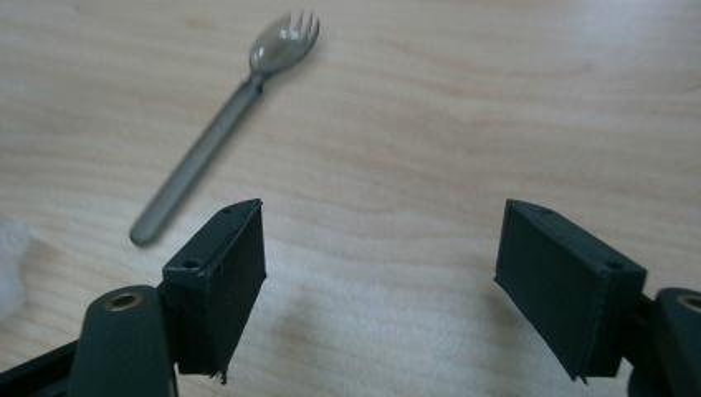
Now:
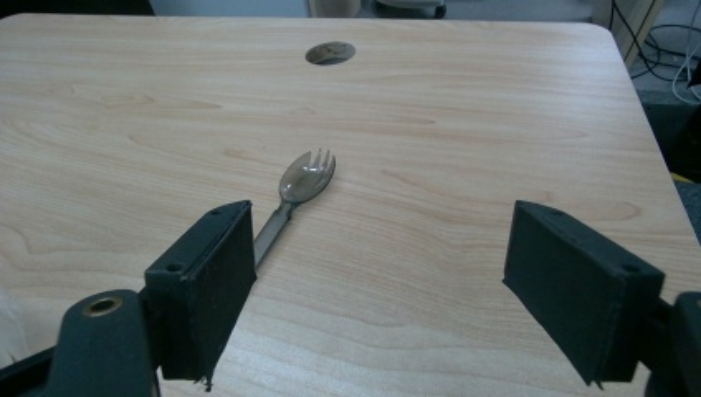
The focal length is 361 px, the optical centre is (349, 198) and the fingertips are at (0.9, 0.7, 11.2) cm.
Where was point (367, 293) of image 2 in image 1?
[351, 176]
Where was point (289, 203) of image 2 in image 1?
[260, 74]
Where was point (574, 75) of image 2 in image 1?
out of view
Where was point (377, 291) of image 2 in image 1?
[364, 174]
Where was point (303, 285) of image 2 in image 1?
[273, 166]
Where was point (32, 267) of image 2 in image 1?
out of view
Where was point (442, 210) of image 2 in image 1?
[450, 83]
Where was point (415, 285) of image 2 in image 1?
[411, 166]
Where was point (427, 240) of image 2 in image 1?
[429, 116]
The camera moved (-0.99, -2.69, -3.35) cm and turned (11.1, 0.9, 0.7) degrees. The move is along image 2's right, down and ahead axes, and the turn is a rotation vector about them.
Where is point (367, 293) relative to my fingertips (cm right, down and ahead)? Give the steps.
In image 1: (351, 176)
Lens distortion: small
Corrected for the turn = (351, 176) rotated by (-11.1, -0.9, -0.7) degrees = (345, 246)
Parallax in y = 246 - 293 = -47 px
Pixels from centre = 246 - 198 = 48 px
Depth = (focal length · move down - pixels from centre · move ahead) / parallax = (361 · (-2.69) - 48 · (-3.35)) / (-47) = (-971.09 - (-160.8)) / (-47) = -810.29 / (-47) = 17.2 cm
Right of the camera = (x - centre x) · depth / focal length = (367 - 349) · 17.2 / 361 = 0.9 cm
Down from the camera = (y - centre y) · depth / focal length = (293 - 198) · 17.2 / 361 = 4.5 cm
From the fingertips = (right, down, depth) - fingertips = (0.9, 4.5, 17.2) - (0.9, 0.7, 11.2) = (0.0, 3.8, 6.0) cm
Between the fingers? no
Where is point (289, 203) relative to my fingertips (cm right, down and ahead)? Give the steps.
In image 1: (260, 74)
Lens distortion: small
Corrected for the turn = (260, 74) rotated by (-11.1, -0.9, -0.7) degrees = (257, 149)
Parallax in y = 149 - 203 = -54 px
Pixels from centre = 149 - 198 = -49 px
Depth = (focal length · move down - pixels from centre · move ahead) / parallax = (361 · (-2.69) - (-49) · (-3.35)) / (-54) = (-971.09 - 164.15) / (-54) = -1135.24 / (-54) = 21.0 cm
Right of the camera = (x - centre x) · depth / focal length = (289 - 349) · 21.0 / 361 = -3.5 cm
Down from the camera = (y - centre y) · depth / focal length = (203 - 198) · 21.0 / 361 = 0.3 cm
From the fingertips = (right, down, depth) - fingertips = (-3.5, 0.3, 21.0) - (0.9, 0.7, 11.2) = (-4.4, -0.4, 9.8) cm
Between the fingers? no
